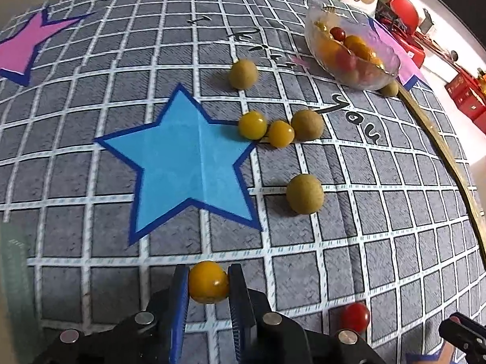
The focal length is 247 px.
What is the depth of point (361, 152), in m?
0.19
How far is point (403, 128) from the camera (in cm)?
21.3
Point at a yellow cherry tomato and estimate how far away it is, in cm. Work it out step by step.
Position in the image: (207, 282)
Opposite edges: (207, 260), (207, 304)
Size in pixels = 304 - 260 = 44 px
Real size ≈ 2.1 cm
Distance = focal length * real size / size in pixels = 247 * 2.1 / 44 = 11.8 cm
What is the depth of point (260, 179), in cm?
17.3
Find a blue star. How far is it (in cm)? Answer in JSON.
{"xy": [183, 163], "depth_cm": 17.2}
